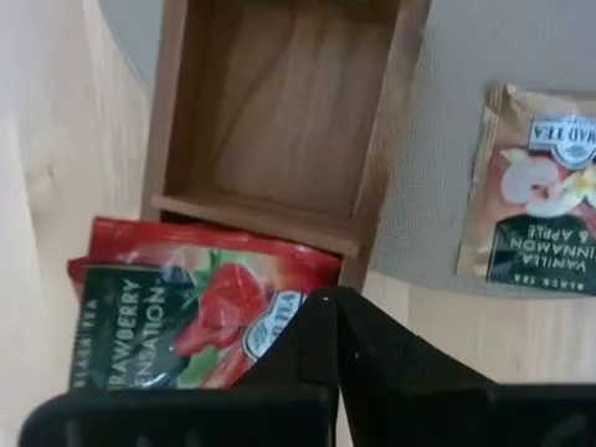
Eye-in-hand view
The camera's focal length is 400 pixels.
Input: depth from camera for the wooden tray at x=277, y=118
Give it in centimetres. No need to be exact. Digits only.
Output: 16
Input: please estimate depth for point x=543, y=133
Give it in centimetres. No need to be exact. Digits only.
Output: 14
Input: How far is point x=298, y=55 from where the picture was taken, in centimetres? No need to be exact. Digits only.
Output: 15
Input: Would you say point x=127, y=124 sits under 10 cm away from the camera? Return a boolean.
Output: false
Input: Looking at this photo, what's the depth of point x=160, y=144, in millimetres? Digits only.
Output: 132
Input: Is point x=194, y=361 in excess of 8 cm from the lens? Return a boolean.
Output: true
